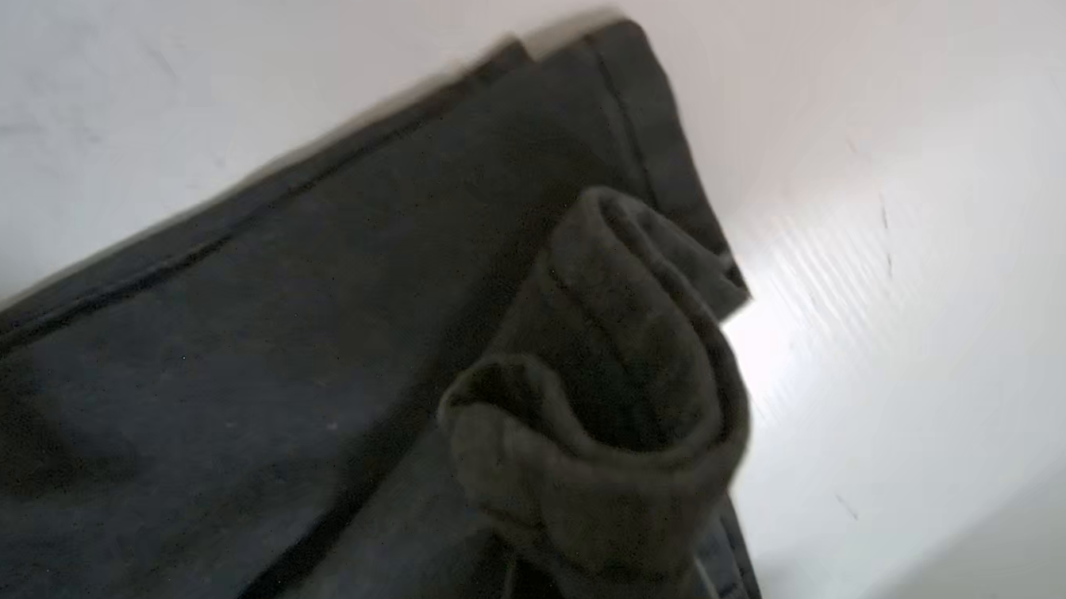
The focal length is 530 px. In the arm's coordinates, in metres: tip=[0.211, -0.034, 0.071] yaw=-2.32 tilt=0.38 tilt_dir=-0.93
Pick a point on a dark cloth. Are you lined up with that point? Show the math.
Dark cloth: pixel (140, 513)
Spot straight below the gripper: (558, 402)
Offset right in the picture ≈ -0.108 m
Offset up in the picture ≈ -0.020 m
Picture right, in the arm's axes = (cos(yaw), sin(yaw)) = (cos(-2.32), sin(-2.32)) = (-0.681, -0.732)
Picture up, in the arm's axes = (-sin(yaw), cos(yaw)) = (0.732, -0.681)
Move = offset right · picture right + offset up · picture up = -0.108 · (-0.681, -0.732) + (-0.020) · (0.732, -0.681) = (0.059, 0.093) m
Goal = tip + move = (0.211, -0.034) + (0.059, 0.093) = (0.270, 0.059) m
Length of the move = √(0.059² + 0.093²) = 0.110 m
Lined up (within 0.02 m)? 0.110 ≥ 0.02, so no
